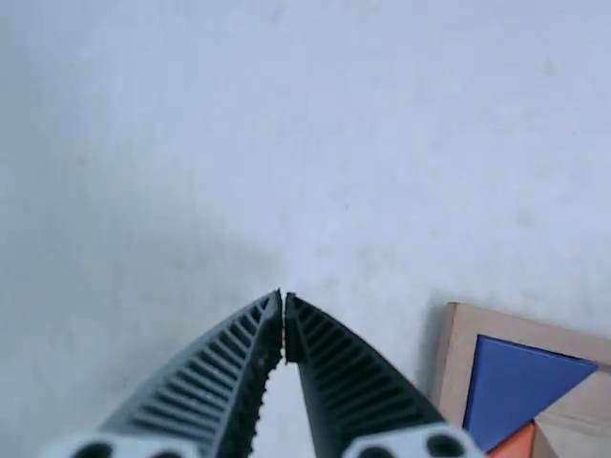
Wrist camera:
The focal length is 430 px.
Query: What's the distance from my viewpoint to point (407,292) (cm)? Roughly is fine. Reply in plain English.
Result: The depth of point (407,292) is 17cm.
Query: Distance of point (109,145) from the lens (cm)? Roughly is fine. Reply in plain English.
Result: Looking through the camera, point (109,145) is about 16cm away.
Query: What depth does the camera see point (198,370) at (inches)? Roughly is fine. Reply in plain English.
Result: From the viewpoint of this photo, point (198,370) is 4in away.
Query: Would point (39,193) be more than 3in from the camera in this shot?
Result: yes
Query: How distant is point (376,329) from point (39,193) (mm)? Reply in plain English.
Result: The distance of point (39,193) from point (376,329) is about 133mm.
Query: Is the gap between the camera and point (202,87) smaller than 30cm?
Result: yes
